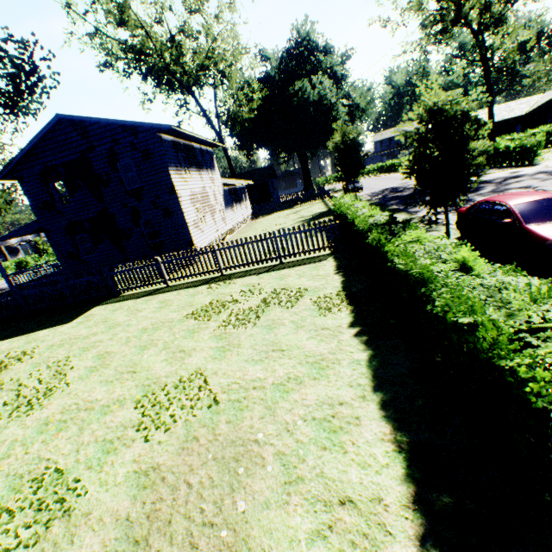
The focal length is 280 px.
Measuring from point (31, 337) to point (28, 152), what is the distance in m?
12.3

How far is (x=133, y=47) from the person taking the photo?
31.5m

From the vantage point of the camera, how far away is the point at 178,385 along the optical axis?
6.19 m

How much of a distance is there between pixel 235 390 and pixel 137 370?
3314mm

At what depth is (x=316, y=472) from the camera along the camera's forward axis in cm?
371

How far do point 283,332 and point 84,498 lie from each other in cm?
482

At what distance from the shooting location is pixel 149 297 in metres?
13.5

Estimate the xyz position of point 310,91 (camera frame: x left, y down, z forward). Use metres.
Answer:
(-5.28, -27.81, 41.69)

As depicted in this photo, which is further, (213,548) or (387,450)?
(387,450)

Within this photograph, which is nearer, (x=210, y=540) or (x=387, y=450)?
(x=210, y=540)

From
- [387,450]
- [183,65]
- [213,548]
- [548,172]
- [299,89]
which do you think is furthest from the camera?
[299,89]

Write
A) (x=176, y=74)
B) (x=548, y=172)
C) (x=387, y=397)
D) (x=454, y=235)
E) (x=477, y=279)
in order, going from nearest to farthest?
(x=477, y=279), (x=387, y=397), (x=454, y=235), (x=548, y=172), (x=176, y=74)

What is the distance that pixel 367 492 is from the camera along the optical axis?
3.34 m

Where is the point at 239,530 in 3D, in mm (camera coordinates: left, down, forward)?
(438, 3032, 3295)

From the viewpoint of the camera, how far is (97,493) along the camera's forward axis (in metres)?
4.20

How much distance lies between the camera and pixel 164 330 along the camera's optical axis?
9.35m

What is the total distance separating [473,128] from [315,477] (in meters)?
10.3

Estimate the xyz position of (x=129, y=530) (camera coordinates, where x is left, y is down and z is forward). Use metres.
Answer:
(1.90, 3.31, 3.59)

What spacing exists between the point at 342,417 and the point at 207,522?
7.59 ft

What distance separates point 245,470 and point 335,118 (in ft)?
177

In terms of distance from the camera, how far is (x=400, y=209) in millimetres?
18766

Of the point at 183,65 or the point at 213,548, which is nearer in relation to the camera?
the point at 213,548

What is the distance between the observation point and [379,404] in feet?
14.7
